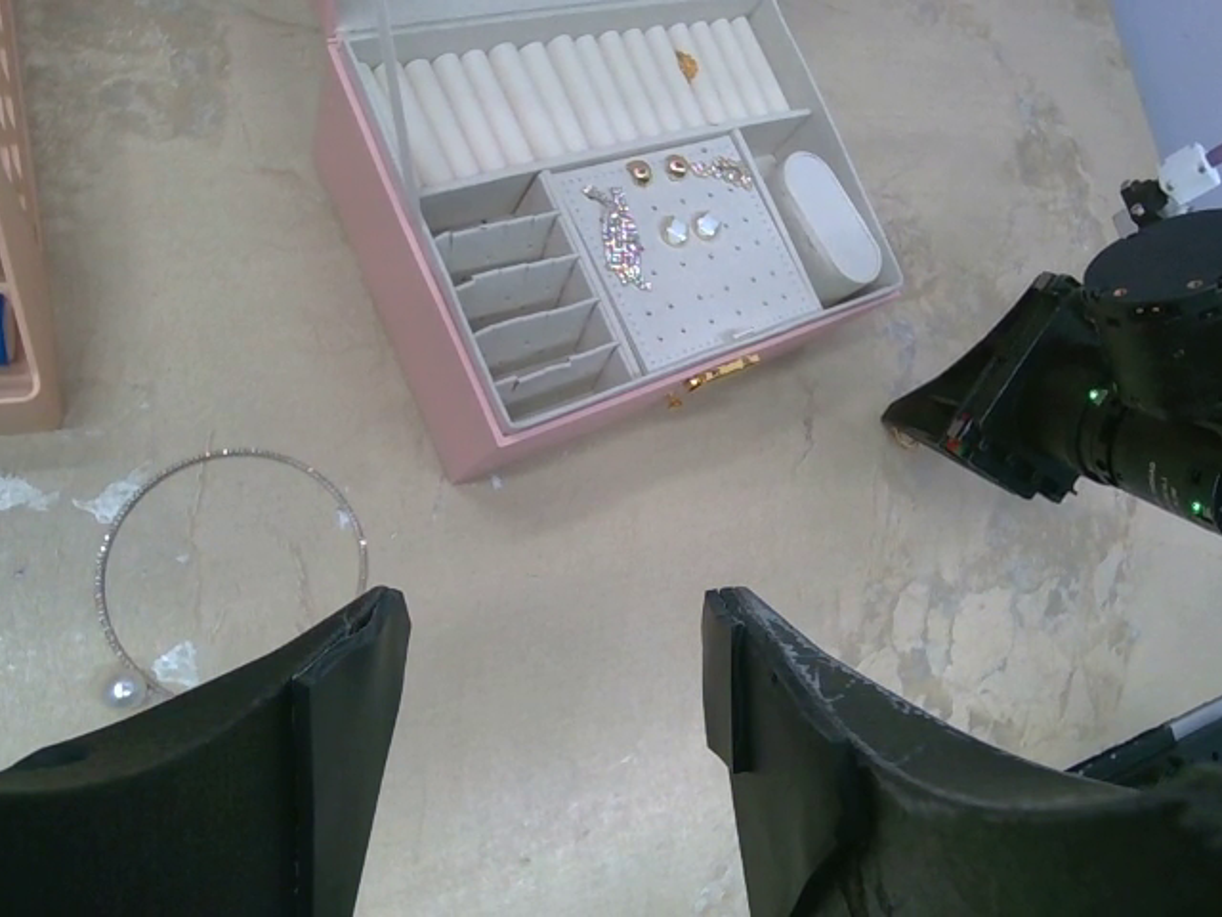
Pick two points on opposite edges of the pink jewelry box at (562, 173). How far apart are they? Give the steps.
Physical size ~ 24.0 cm
Edges: (359, 259), (808, 70)
Apparent size = sqrt((808 - 359)**2 + (259 - 70)**2) = 487 px
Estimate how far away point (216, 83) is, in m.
0.371
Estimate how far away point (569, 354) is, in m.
0.351
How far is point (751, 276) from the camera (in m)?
0.373
